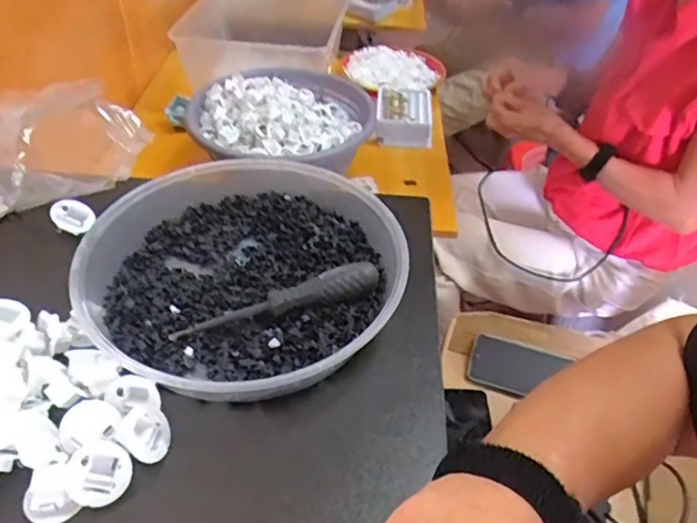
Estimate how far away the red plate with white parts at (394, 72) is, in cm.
130.5
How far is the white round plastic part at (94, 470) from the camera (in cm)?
31.9
